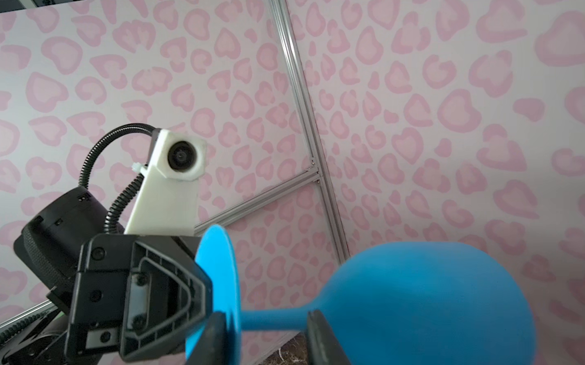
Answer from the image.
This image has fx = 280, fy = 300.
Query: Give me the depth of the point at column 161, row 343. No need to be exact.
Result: 140 mm.
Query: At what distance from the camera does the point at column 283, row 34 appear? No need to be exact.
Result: 761 mm.
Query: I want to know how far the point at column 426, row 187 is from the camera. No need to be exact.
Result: 623 mm.
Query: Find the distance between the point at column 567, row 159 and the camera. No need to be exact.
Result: 424 mm.
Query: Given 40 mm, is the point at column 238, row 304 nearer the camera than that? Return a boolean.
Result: False
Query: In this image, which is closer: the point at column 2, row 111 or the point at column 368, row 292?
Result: The point at column 368, row 292.
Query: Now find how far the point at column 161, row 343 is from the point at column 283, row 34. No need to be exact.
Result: 780 mm.
